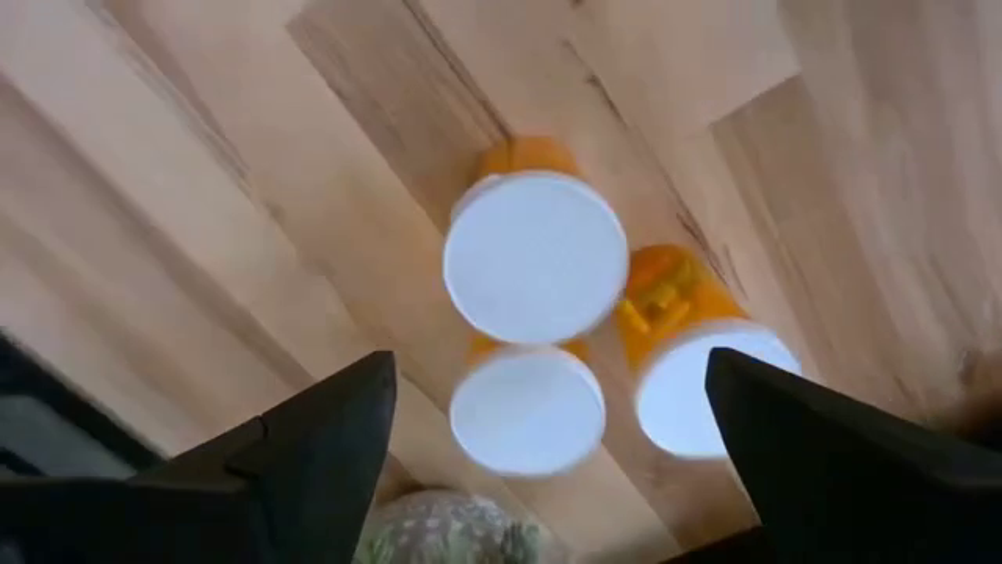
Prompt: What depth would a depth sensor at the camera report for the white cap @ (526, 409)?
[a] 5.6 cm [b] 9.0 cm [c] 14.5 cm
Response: [c]

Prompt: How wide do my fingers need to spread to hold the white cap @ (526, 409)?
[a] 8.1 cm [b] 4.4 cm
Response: [b]

